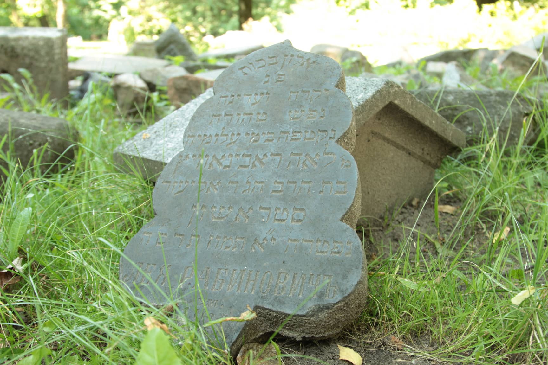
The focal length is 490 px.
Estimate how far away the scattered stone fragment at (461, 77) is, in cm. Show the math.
Edge pixels: (442, 83), (487, 88)
Real span ≈ 39.5 cm
Span in the image = √((487 − 442)² + (88 − 83)²) = 45 px
Distance from the camera = focal length × real span / span in the image = 490 × 39.5 / 45 = 430.1 cm
